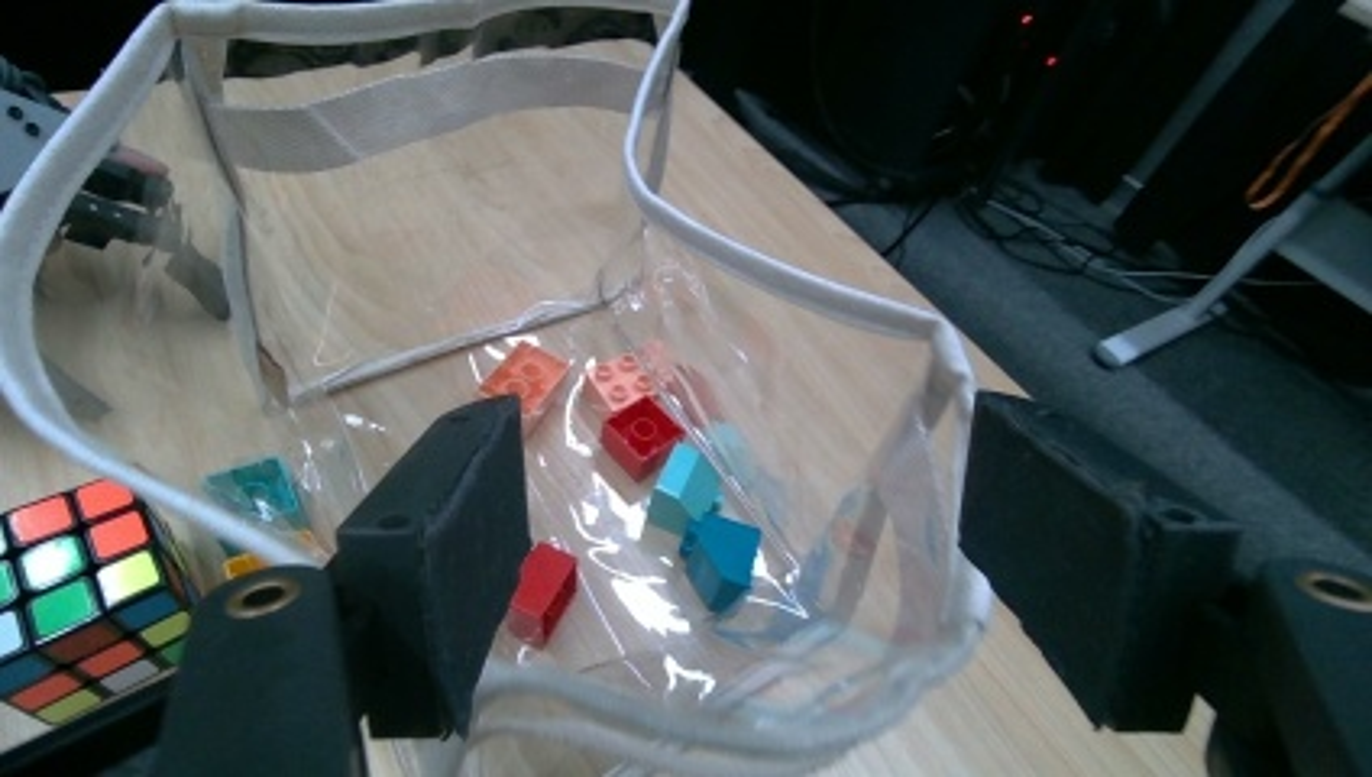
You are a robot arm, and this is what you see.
[request] Which is nearer to us in this shot, the red brick near x=642, y=435 or the blue brick near x=723, y=561?
[reply] blue brick
[request] width check, the red brick near x=642, y=435 vs 5 cm: is it wider
Reply YES or NO.
[reply] NO.
